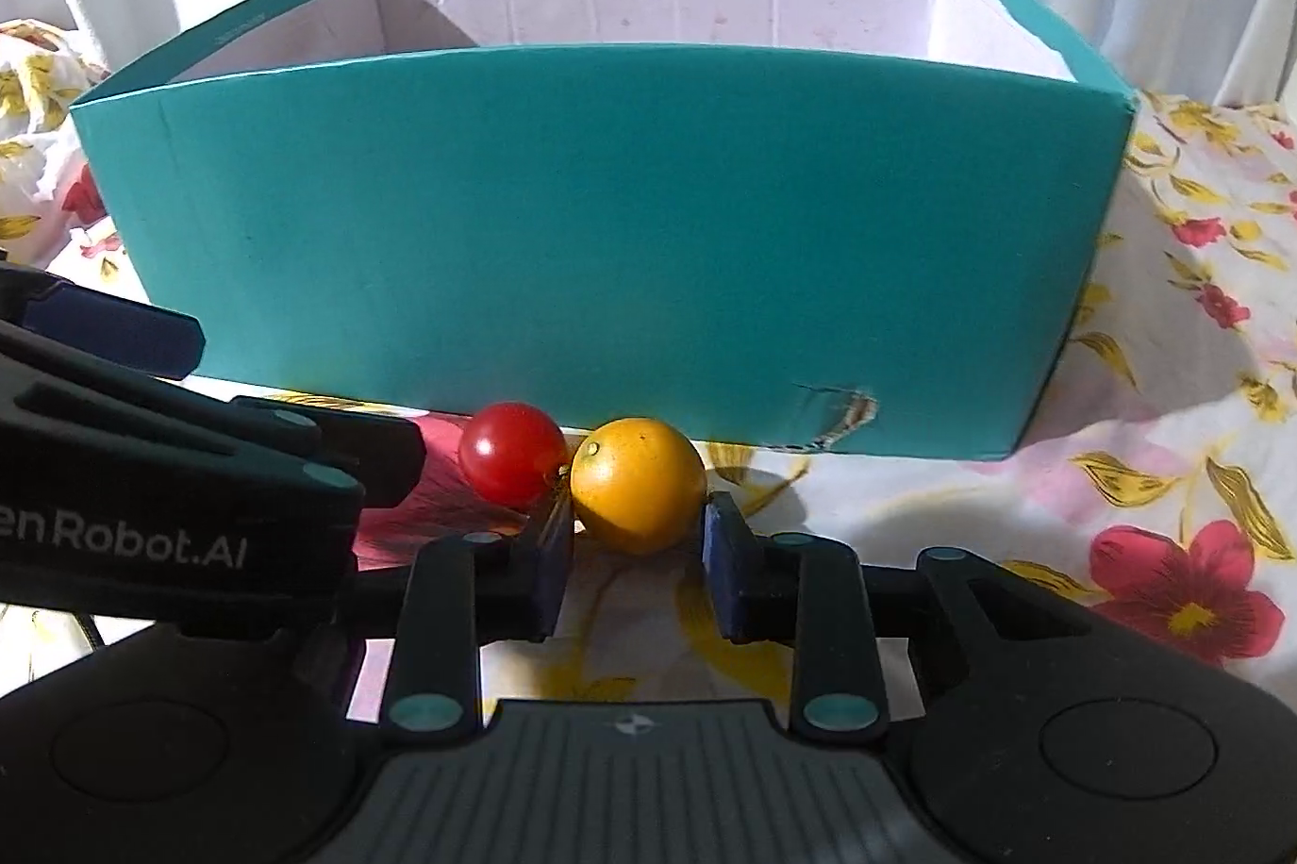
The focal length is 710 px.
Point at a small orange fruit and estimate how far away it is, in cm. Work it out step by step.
Position in the image: (637, 478)
Edge pixels: (617, 549), (657, 420)
Span in the image = √((657 − 617)² + (549 − 420)²) = 135 px
Actual span ≈ 2.7 cm
Distance from the camera = focal length × actual span / span in the image = 710 × 2.7 / 135 = 14.2 cm
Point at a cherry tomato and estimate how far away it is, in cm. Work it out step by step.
Position in the image: (511, 453)
Edge pixels: (478, 493), (543, 412)
Span in the image = √((543 − 478)² + (493 − 412)²) = 104 px
Actual span ≈ 2.6 cm
Distance from the camera = focal length × actual span / span in the image = 710 × 2.6 / 104 = 17.8 cm
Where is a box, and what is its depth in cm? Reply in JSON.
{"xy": [726, 180], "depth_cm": 13.8}
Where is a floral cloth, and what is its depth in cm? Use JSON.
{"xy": [1192, 478], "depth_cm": 16.1}
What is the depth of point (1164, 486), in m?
0.161
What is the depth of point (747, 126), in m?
0.129
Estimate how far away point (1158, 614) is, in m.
0.132
